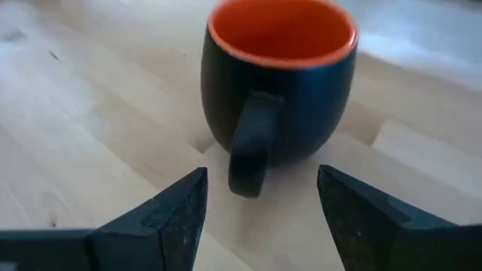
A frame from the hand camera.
Operator: in terms of distance from the camera, is the black mug seen at (280, 50) farther or closer than the handle seen at (257, 129)?
Robot: farther
Operator: Which sideways direction is toward the black mug seen at (280, 50) for the gripper, left or right?
Robot: right
Operator: I need the gripper to get away from the handle seen at (257, 129). In the image, should it go down or up?
Robot: down
Operator: Picture-wise, is the black mug seen at (280, 50) up or down from the handle seen at (257, 129)?
Robot: up
